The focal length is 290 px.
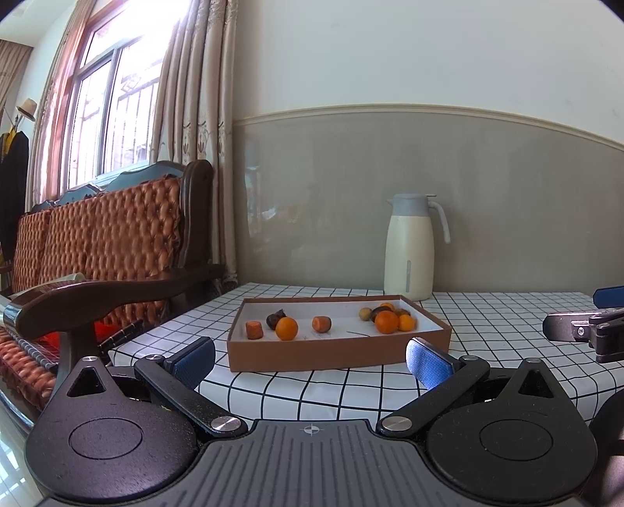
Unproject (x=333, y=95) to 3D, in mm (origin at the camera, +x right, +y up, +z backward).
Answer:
(72, 565, -832)

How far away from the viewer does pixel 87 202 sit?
0.94 m

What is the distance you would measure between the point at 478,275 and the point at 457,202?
229 mm

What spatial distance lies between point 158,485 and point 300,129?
37.82 inches

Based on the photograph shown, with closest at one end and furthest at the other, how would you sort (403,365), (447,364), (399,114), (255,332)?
(447,364), (403,365), (255,332), (399,114)

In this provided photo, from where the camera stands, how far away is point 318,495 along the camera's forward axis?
0.04 meters

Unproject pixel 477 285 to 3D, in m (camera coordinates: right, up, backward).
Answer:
(0.511, -0.051, -0.797)

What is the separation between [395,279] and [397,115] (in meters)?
0.50

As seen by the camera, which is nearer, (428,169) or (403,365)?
(403,365)

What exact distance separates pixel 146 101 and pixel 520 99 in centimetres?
165.7

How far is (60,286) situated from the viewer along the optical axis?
1.198 feet

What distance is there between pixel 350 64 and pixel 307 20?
0.28 m

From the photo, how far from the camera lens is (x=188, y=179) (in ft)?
2.61

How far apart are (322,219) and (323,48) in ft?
2.04

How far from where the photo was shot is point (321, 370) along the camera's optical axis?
394 millimetres

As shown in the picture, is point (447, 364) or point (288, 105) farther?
point (288, 105)

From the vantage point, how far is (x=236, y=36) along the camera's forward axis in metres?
0.87

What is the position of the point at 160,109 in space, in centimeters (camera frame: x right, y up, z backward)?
(-57.2, 60.5, -87.8)

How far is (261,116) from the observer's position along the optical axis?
2.900 feet

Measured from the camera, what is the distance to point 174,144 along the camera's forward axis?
0.88 m

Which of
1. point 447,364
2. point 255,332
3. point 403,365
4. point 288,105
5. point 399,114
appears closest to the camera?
point 447,364

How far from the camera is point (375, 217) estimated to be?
852 mm

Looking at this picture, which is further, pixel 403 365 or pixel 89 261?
pixel 89 261
